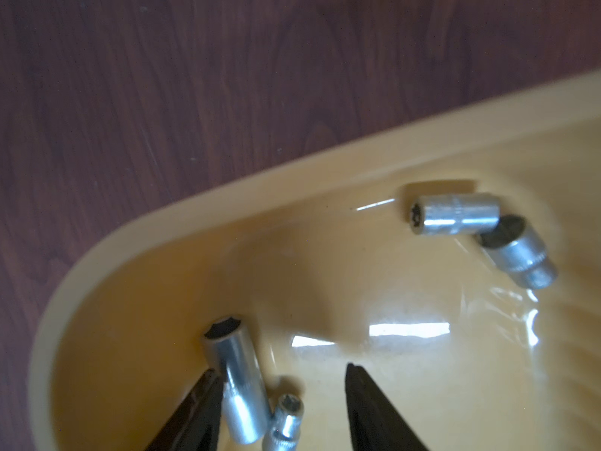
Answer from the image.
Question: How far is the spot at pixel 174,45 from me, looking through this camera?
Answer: Approx. 0.101 metres.

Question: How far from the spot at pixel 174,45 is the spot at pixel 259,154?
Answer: Approx. 0.053 metres.

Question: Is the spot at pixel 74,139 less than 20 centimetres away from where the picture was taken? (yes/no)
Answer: Yes.

